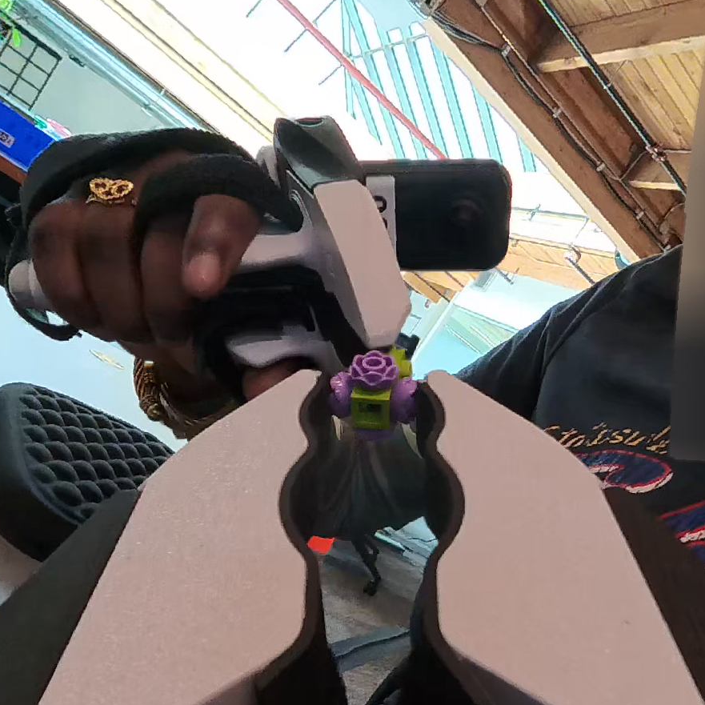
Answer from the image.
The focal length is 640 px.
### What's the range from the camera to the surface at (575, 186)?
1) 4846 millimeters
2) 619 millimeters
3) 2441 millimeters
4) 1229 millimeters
1

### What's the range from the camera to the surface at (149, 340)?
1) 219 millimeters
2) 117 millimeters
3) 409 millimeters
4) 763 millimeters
1

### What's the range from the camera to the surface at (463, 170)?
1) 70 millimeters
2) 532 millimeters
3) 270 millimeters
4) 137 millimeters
3

